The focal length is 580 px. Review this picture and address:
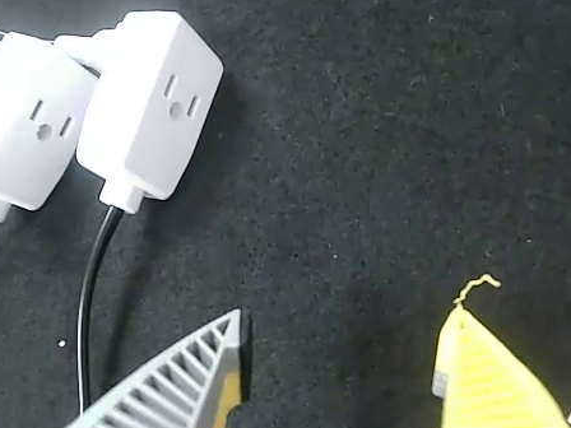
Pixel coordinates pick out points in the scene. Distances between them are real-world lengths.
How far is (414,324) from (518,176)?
48mm

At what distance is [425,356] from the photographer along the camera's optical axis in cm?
14.8

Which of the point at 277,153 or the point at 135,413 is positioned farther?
the point at 277,153

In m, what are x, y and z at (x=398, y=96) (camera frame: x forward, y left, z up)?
(0.172, -0.033, 0.035)

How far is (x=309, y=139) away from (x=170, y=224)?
5.0 cm

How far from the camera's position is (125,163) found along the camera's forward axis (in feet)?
0.520

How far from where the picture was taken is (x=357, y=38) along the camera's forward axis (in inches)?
7.16

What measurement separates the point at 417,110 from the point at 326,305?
6.2 centimetres

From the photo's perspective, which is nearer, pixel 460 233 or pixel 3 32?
pixel 460 233

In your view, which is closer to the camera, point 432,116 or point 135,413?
point 135,413

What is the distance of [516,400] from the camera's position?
96mm

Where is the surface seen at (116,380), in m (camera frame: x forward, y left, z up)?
(0.167, 0.049, -0.049)

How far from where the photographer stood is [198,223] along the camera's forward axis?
176 mm

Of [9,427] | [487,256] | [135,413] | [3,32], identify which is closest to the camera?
[135,413]

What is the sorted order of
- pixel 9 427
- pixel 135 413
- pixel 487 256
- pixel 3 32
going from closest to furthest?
pixel 135 413, pixel 487 256, pixel 9 427, pixel 3 32

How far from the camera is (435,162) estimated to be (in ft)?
0.536

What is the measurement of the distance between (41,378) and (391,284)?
0.359ft

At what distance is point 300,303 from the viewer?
0.161 metres

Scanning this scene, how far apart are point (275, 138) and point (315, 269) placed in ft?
0.143

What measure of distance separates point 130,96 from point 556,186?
117mm

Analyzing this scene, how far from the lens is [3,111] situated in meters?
0.174

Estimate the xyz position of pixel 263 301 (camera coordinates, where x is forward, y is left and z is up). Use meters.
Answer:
(0.163, 0.006, -0.025)

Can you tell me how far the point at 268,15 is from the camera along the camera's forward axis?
0.633ft
